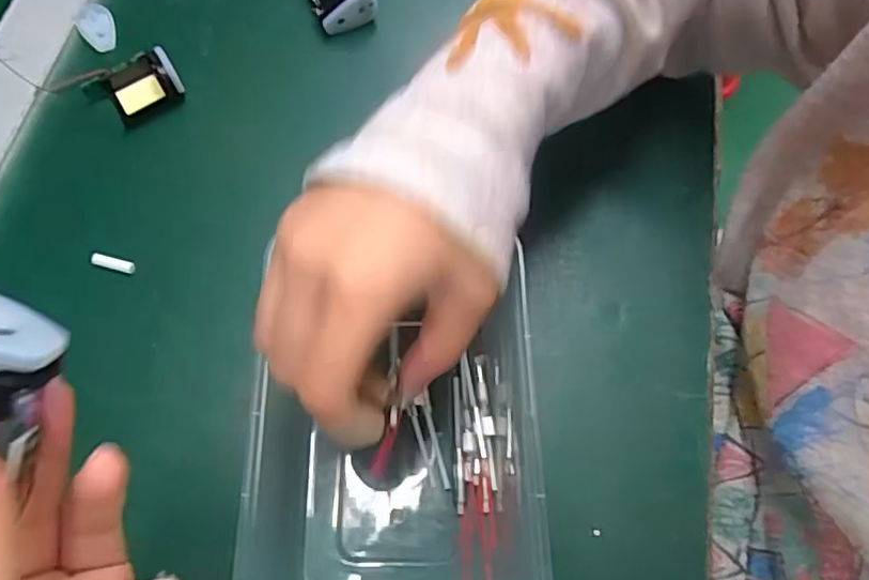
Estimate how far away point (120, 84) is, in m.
0.36
